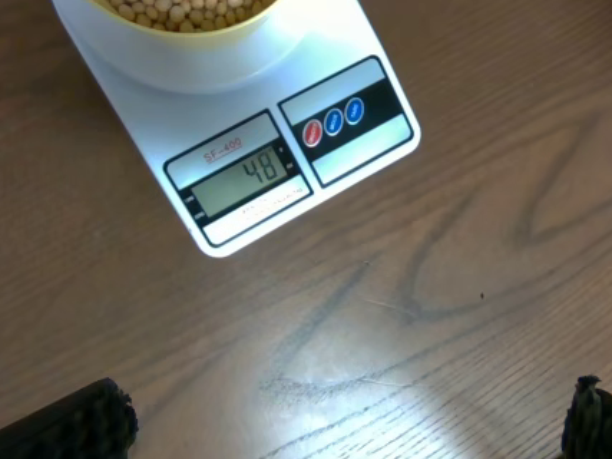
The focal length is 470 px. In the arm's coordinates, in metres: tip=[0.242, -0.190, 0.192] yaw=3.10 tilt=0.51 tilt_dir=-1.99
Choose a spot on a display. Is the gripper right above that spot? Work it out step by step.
Display: at (258, 171)
Going straight down, the gripper lands at: (286, 308)
Gap right in the picture ≈ -0.018 m
Gap up in the picture ≈ 0.081 m
Picture right, in the arm's axes = (cos(yaw), sin(yaw)) = (cos(3.10), sin(3.10)) = (-0.999, 0.042)
Picture up, in the arm's axes = (-sin(yaw), cos(yaw)) = (-0.042, -0.999)
Move = gap right * picture right + gap up * picture up = -0.018 * (-0.999, 0.042) + 0.081 * (-0.042, -0.999) = (0.015, -0.082) m
Target = tip + move = (0.242, -0.190) + (0.015, -0.082) = (0.257, -0.272) m
Length of the move = sqrt(0.015^2 + (-0.082)^2) = 0.083 m
Lined up (within 0.02 m)? 0.083 >= 0.02, so no
